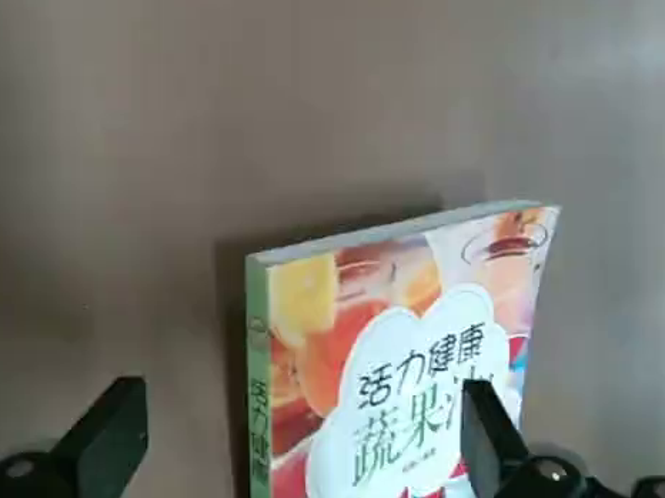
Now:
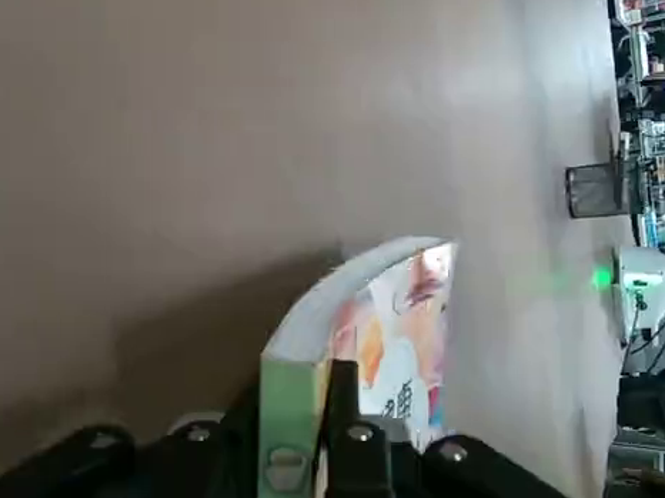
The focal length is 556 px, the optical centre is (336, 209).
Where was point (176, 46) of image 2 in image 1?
[319, 2]
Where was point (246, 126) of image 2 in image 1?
[373, 73]
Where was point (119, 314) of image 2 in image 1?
[250, 209]
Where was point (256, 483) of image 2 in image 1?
on the gripper
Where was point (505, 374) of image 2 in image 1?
[626, 350]
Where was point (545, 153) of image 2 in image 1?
out of view
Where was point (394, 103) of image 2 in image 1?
[532, 62]
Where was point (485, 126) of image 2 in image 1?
[647, 94]
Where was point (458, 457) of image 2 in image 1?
on the gripper
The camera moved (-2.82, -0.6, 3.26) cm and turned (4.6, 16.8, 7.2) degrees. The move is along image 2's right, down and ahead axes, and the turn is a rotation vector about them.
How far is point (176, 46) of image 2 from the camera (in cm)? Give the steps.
Match in image 1: (319, 2)
Lens distortion: small
Without the rotation = (319, 2) rotated by (-4.6, -16.8, -7.2) degrees = (128, 55)
Shift in x = 128 − 176 = -48 px
Pixels from centre = 128 − 336 = -208 px
Depth = (focal length × move right − pixels from centre × move ahead) ÷ shift = (556 × (-2.82) − (-208) × 3.26) ÷ (-48) = (-1567.92 − (-678.08)) ÷ (-48) = -889.84 ÷ (-48) = 18.5 cm
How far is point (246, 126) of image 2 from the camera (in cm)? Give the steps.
Match in image 1: (373, 73)
Lens distortion: small
Without the rotation = (373, 73) rotated by (-4.6, -16.8, -7.2) degrees = (194, 123)
Shift in x = 194 − 246 = -52 px
Pixels from centre = 194 − 336 = -142 px
Depth = (focal length × move right − pixels from centre × move ahead) ÷ shift = (556 × (-2.82) − (-142) × 3.26) ÷ (-52) = (-1567.92 − (-462.92)) ÷ (-52) = -1105 ÷ (-52) = 21.2 cm
